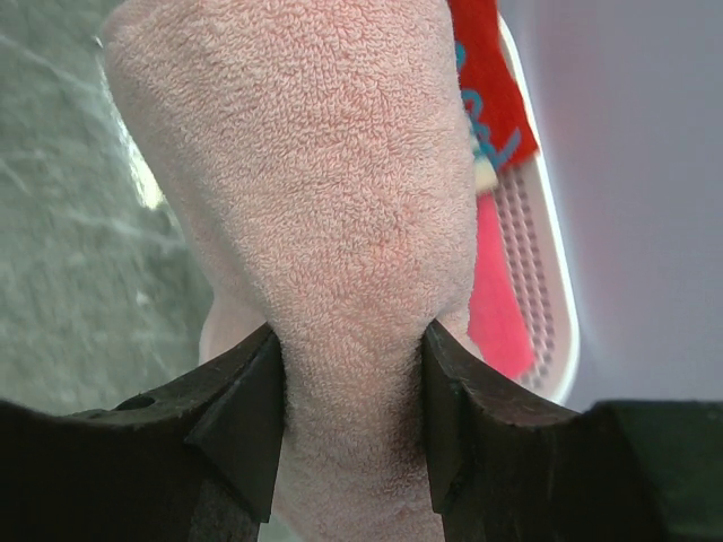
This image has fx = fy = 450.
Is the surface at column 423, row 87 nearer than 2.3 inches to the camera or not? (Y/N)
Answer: N
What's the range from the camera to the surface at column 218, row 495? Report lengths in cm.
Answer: 7.7 centimeters
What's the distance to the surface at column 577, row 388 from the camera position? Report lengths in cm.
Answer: 38.6 centimeters
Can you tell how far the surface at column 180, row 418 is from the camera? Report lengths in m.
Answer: 0.064 meters
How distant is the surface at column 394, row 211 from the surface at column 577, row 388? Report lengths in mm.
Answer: 347 millimeters
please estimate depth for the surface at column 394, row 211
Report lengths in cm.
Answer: 11.1 centimeters
